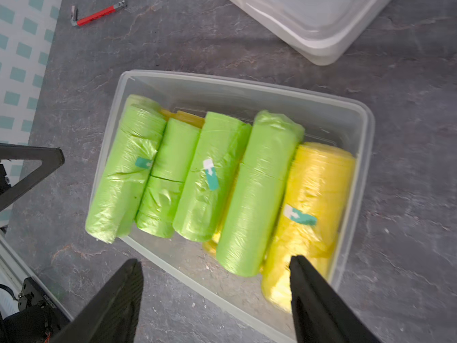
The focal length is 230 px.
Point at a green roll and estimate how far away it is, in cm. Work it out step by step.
Position in the image: (276, 136)
Edges: (233, 273), (283, 114)
Apparent span = sqrt((283 - 233)^2 + (273 - 114)^2) = 167 px
True span: about 14.3 cm
Depth = focal length * true span / apparent span = 230 * 14.3 / 167 = 19.7 cm
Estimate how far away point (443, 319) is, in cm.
21.0
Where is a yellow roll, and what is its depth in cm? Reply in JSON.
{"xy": [321, 170], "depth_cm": 18.9}
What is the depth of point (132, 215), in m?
0.27
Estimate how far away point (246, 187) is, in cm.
21.6
